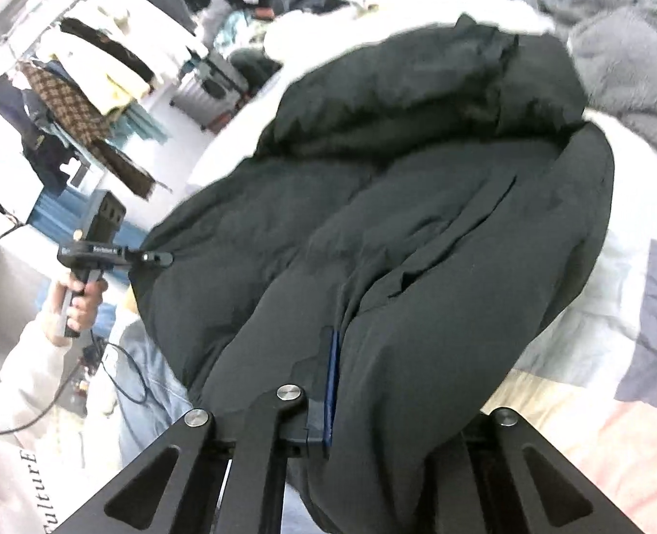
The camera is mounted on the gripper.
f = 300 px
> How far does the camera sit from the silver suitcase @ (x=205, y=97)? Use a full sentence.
From where the picture was taken, the silver suitcase @ (x=205, y=97) is about 171.1 cm away.
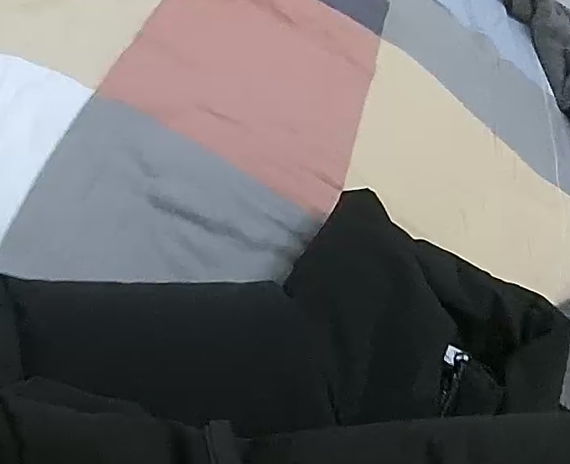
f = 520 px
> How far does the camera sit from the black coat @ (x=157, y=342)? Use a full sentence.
From where the picture was taken, the black coat @ (x=157, y=342) is about 22.2 cm away.
